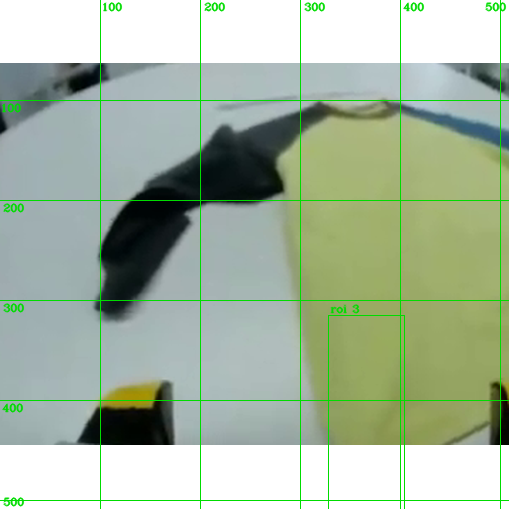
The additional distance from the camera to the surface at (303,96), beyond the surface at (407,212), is 21.9 centimeters.
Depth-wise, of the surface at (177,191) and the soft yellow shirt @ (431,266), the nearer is the soft yellow shirt @ (431,266).
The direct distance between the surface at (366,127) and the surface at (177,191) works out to 25.1 centimeters.
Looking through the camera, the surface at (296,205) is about 25.0 centimeters away.
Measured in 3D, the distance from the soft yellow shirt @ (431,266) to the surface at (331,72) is 55.8 centimeters.
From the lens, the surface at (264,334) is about 18.2 centimeters away.
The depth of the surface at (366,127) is 34.9 centimeters.
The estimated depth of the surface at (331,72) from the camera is 56.7 centimeters.
